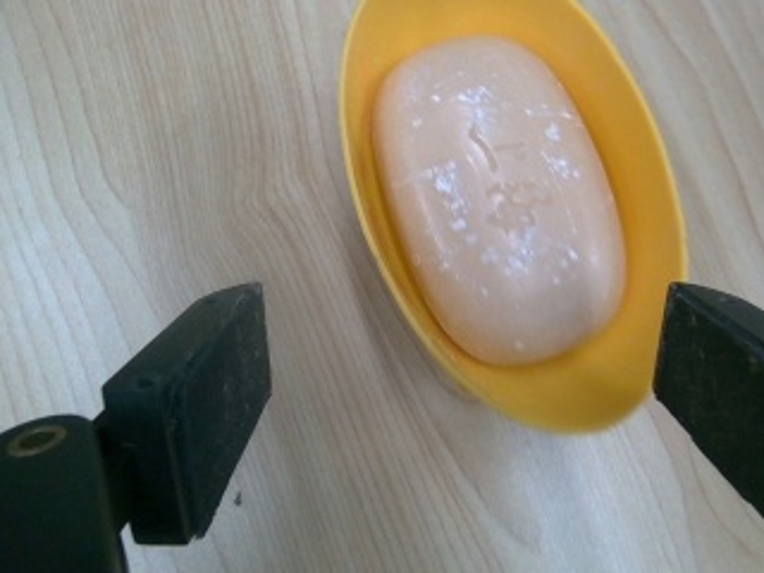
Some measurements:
Prompt: Does the pale pink oval soap near (497, 192) fit in 100 mm of space side to side? Reply YES or NO.
Response: YES

Prompt: How long do you think the pale pink oval soap near (497, 192) is? Answer in a sentence.
Response: The length of the pale pink oval soap near (497, 192) is about 85 mm.

